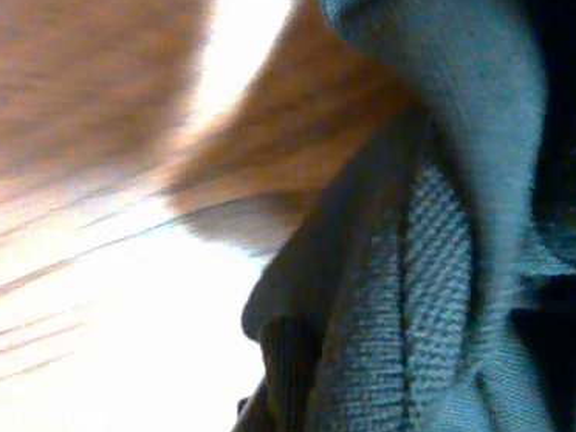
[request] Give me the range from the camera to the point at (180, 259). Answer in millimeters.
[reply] About 113 millimeters
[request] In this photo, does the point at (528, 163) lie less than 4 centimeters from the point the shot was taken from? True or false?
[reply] False
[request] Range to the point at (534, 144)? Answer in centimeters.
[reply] About 7.8 centimeters
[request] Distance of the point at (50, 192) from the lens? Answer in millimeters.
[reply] About 98 millimeters
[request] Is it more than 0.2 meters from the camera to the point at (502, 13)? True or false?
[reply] False
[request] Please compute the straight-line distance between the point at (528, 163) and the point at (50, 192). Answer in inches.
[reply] About 3.4 inches
